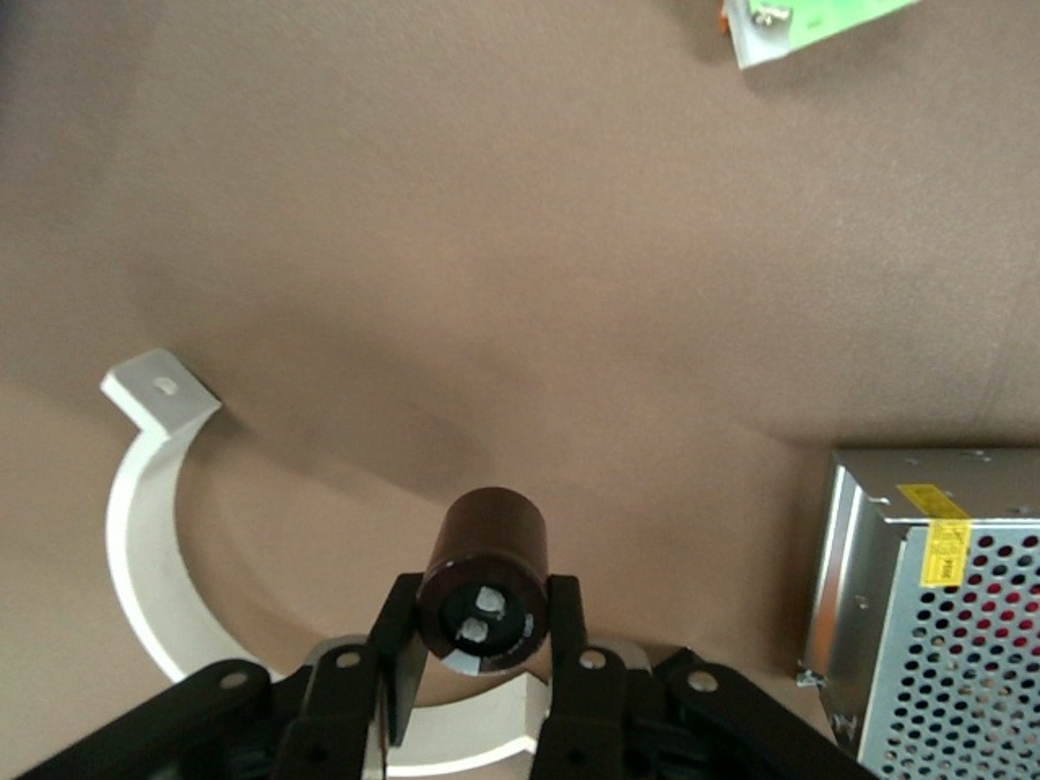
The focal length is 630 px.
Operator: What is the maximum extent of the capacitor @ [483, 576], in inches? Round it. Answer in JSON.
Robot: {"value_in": 2}
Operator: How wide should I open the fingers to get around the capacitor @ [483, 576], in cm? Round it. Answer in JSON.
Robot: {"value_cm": 3}
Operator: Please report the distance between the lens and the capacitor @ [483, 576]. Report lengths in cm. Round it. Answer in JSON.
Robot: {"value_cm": 14}
